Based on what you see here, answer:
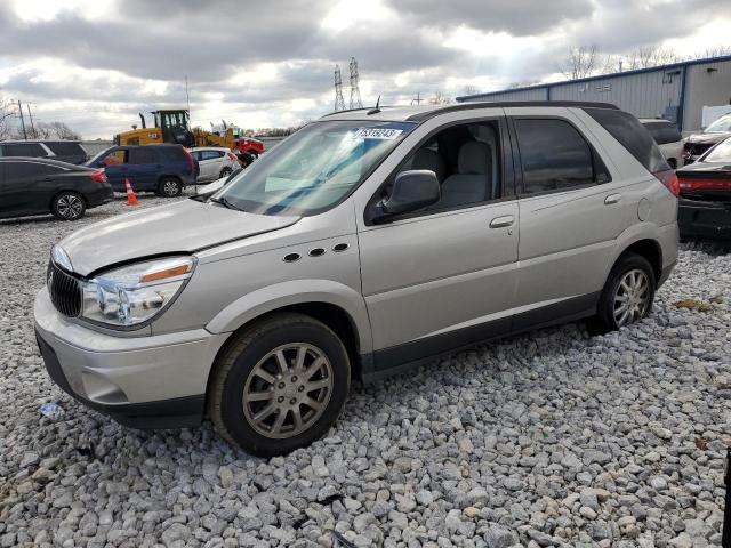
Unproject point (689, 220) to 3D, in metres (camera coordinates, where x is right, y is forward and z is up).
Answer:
(4.11, 7.68, 0.67)

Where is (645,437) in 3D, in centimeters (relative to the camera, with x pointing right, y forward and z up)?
(155, 335, -91)

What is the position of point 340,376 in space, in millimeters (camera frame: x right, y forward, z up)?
(-135, 3338, -564)

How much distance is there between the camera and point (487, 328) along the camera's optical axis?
12.8ft

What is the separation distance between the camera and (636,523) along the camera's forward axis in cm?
269

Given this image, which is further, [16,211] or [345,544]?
[16,211]

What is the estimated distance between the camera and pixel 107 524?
9.27 ft

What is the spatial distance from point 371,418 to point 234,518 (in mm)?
1099

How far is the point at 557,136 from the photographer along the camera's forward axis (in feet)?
13.9

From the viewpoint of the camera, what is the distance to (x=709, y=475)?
118 inches

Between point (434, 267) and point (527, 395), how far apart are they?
110 cm

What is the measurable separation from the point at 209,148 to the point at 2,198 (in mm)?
10257

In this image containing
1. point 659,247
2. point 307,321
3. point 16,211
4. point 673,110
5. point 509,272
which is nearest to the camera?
point 307,321

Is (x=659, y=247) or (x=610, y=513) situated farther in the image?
(x=659, y=247)

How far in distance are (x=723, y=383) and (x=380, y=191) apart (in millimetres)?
2619

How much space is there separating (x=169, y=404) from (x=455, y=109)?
245 centimetres

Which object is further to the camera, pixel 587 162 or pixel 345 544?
pixel 587 162

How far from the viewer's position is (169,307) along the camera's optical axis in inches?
111

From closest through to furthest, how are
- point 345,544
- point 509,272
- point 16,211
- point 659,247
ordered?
1. point 345,544
2. point 509,272
3. point 659,247
4. point 16,211

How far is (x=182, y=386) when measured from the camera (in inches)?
115

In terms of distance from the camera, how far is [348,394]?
3.77 metres

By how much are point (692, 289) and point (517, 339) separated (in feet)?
8.04

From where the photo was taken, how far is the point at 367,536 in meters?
2.66
